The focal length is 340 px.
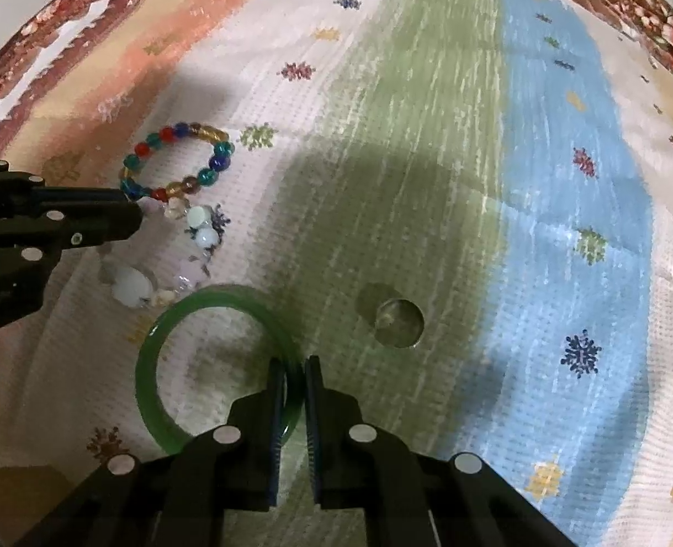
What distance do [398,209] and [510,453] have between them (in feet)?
0.390

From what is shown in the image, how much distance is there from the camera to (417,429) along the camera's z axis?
0.120 meters

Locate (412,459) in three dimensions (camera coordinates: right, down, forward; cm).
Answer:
(1.9, 4.3, 7.0)

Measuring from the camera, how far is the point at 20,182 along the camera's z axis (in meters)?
0.092

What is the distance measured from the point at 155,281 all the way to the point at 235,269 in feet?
0.131

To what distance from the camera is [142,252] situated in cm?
14.6

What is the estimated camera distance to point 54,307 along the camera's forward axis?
0.134m

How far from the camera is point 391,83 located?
184mm

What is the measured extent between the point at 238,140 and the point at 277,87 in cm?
4.7

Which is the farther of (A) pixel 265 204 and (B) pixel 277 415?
(A) pixel 265 204

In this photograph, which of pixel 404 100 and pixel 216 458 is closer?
pixel 216 458

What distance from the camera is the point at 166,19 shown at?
0.232m

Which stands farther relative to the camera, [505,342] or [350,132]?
[350,132]

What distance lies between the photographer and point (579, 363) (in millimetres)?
125

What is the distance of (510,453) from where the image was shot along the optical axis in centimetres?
11.4

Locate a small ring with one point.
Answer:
(392, 319)

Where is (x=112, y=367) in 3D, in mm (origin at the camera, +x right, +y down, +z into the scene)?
(-102, 43, 126)

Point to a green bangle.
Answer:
[152, 372]

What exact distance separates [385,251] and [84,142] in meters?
0.214
